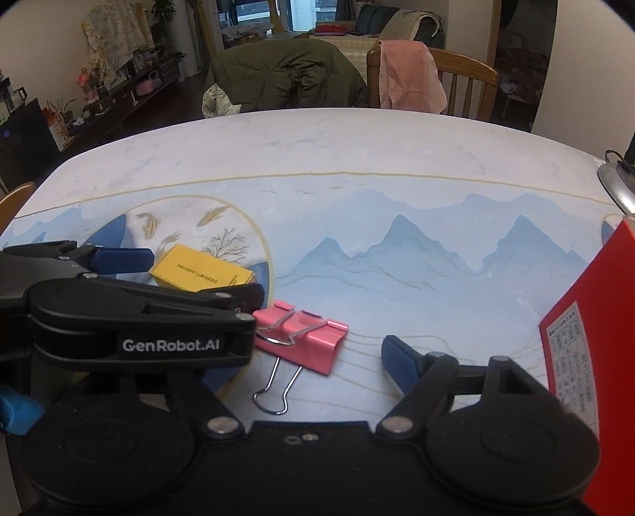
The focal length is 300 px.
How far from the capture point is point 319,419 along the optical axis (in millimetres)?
154

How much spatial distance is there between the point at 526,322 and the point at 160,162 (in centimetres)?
44.7

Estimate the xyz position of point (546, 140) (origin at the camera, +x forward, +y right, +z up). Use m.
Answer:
(0.361, 0.415, 0.231)

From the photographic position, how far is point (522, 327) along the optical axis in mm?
175

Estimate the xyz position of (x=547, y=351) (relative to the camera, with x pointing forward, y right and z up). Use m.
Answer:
(0.155, 0.167, -0.057)

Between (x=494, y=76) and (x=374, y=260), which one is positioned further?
(x=494, y=76)

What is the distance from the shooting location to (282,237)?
24.2cm

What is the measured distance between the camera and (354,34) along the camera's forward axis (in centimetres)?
194.8

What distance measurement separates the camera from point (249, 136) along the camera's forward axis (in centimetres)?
36.2

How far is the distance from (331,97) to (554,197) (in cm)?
85.2

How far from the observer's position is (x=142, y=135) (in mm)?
425

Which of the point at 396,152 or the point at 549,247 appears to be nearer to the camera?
the point at 549,247

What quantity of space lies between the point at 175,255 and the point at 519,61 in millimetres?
4027

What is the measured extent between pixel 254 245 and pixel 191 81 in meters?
4.50

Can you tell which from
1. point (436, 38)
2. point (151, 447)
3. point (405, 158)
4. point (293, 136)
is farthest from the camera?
point (436, 38)

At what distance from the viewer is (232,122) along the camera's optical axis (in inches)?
15.82

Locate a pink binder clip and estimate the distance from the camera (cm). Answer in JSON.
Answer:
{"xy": [305, 338], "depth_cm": 16.0}

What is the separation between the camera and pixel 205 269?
184 mm

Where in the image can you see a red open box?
(587, 338)
